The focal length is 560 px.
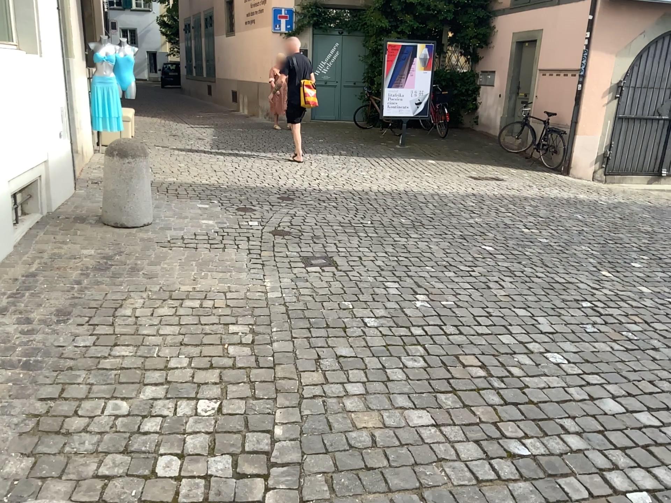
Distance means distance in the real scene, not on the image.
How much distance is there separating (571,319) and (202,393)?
2.38 m

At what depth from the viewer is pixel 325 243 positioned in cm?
463

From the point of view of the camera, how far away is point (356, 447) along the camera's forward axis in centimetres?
212

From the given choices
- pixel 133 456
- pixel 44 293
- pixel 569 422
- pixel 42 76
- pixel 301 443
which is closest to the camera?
pixel 133 456

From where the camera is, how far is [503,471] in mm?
2080

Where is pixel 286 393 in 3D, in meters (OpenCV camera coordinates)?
(-0.19, 0.62, 2.44)

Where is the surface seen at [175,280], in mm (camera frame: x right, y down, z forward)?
(-987, 183, 3566)

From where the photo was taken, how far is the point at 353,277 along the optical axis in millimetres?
3893

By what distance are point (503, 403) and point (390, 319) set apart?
0.90 metres

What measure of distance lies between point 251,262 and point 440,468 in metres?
2.32

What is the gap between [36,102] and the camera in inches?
170

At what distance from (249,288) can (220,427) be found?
1443 mm

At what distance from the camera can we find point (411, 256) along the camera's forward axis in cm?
447

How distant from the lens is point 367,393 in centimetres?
248

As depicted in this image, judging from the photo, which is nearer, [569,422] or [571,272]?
[569,422]

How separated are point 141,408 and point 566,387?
6.40 ft

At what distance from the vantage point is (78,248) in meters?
3.94

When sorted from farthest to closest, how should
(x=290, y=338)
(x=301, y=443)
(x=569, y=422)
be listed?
(x=290, y=338), (x=569, y=422), (x=301, y=443)

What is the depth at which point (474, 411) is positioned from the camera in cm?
243

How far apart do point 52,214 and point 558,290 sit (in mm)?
4064

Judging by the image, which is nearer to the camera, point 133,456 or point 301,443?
point 133,456

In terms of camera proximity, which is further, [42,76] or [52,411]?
[42,76]

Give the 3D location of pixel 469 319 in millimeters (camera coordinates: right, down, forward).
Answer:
(837, 408, 3350)
